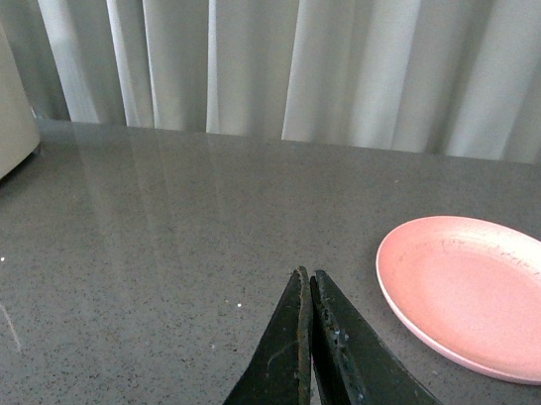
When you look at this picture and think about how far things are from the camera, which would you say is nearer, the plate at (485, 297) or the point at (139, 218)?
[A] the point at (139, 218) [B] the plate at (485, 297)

[B]

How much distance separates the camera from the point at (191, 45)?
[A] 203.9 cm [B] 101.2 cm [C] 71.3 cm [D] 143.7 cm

[C]

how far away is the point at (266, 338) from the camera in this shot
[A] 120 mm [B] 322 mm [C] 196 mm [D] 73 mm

[D]

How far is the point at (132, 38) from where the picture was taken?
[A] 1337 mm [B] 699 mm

[B]

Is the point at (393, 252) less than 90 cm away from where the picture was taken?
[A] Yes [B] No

[A]

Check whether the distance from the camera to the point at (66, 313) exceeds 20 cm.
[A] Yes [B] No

[A]

